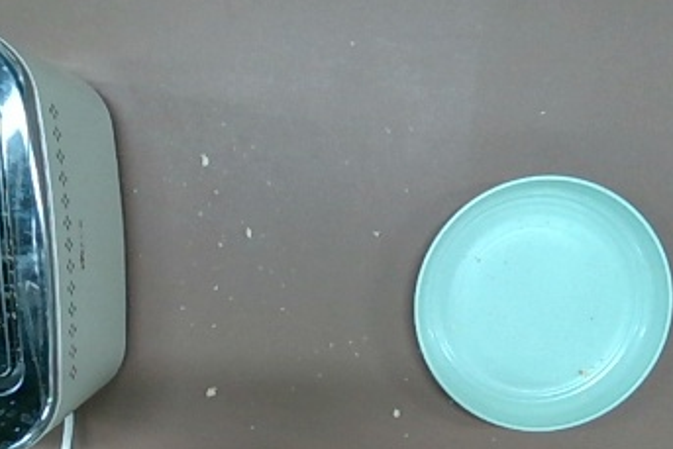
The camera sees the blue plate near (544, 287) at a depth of 0.597 m.
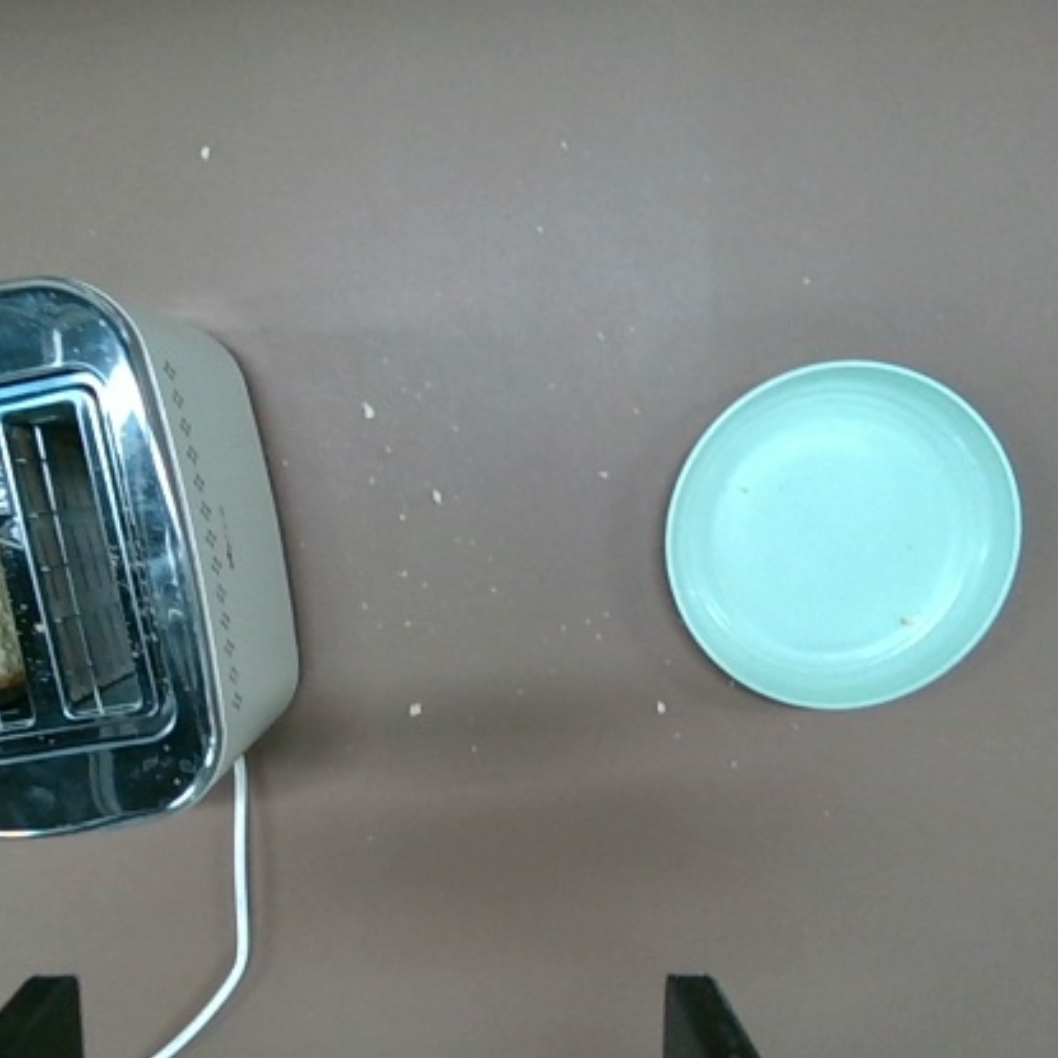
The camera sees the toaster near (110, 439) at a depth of 0.427 m.
